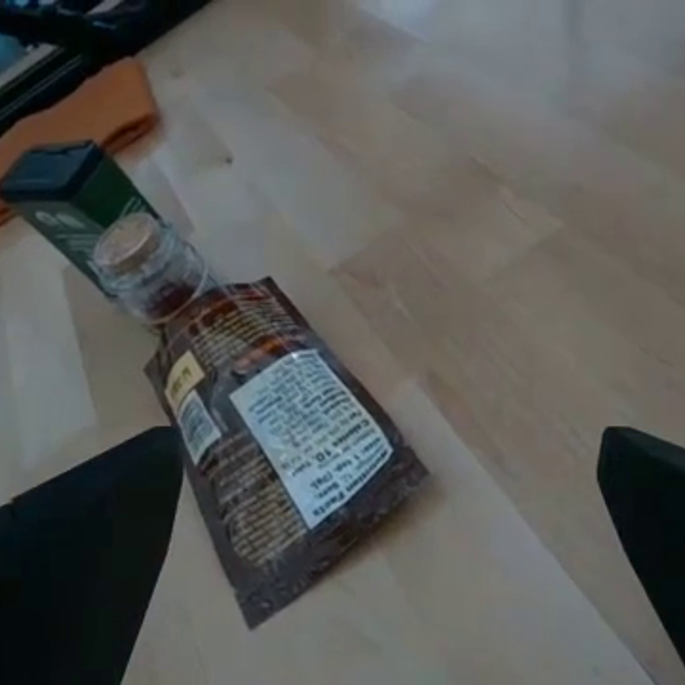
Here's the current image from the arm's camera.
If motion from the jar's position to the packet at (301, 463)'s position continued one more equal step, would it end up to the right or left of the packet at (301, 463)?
Right

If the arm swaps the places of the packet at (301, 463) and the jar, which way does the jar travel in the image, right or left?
Right

